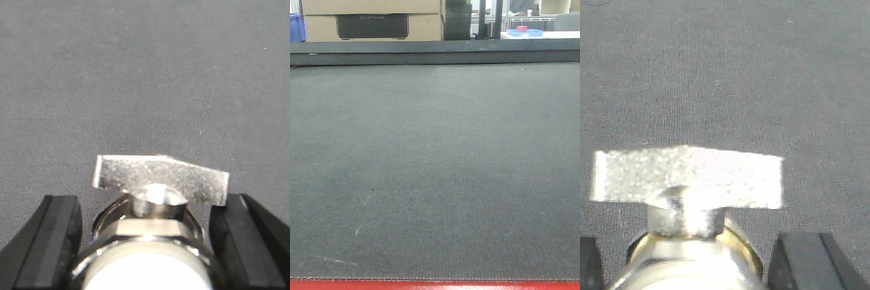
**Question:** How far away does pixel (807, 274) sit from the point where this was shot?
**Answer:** 9.8 centimetres

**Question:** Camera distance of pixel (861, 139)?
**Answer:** 49.1 centimetres

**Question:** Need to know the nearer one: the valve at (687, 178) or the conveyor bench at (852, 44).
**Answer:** the valve

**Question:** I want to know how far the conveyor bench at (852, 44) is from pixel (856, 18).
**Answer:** 7.7 centimetres

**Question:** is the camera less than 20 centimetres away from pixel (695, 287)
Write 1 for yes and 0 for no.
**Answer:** 1

